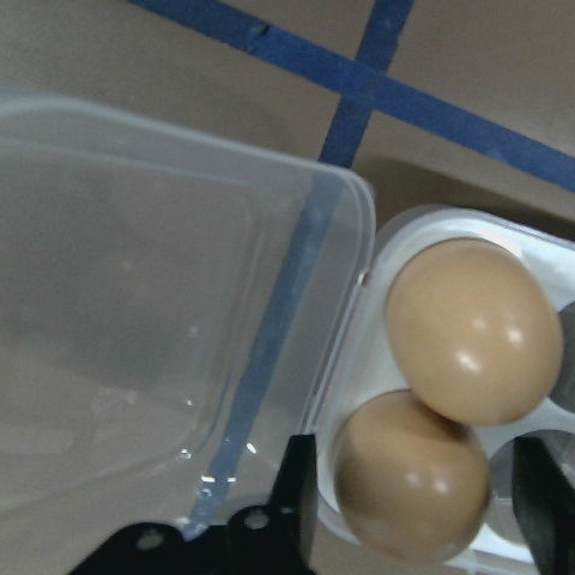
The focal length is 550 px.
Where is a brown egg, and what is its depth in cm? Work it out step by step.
Pixel: (411, 467)
Edge pixels: (337, 437), (480, 526)
Span in pixels = √((480 − 337)² + (526 − 437)²) = 168 px
Real span ≈ 4.2 cm
Depth = focal length × real span / span in pixels = 550 × 4.2 / 168 = 13.8 cm
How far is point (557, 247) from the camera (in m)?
0.15
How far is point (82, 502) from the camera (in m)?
0.19
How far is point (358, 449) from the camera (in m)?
0.14
